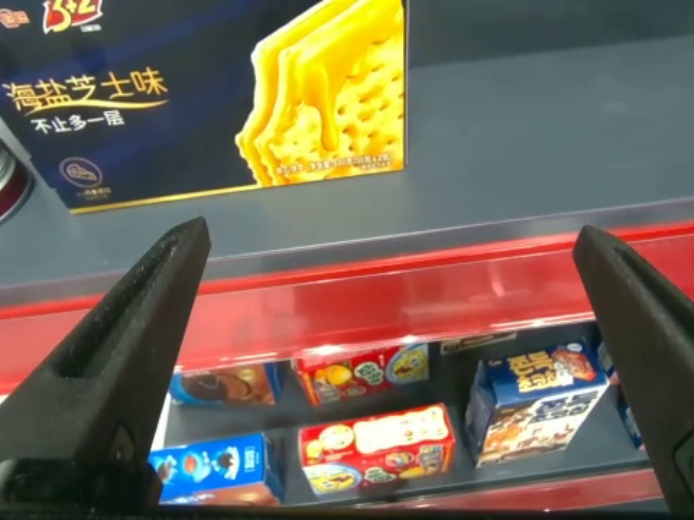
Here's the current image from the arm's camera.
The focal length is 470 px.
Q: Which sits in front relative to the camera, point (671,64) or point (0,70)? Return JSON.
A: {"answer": "point (0,70)"}
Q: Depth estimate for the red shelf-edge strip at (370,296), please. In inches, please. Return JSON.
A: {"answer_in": 8.1}
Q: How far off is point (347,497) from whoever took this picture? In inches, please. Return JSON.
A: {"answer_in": 19.3}
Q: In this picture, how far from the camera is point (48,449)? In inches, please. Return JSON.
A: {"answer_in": 2.6}
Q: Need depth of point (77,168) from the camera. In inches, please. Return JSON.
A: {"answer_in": 7.9}
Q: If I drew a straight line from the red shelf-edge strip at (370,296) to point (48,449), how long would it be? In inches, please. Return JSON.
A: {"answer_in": 6.0}
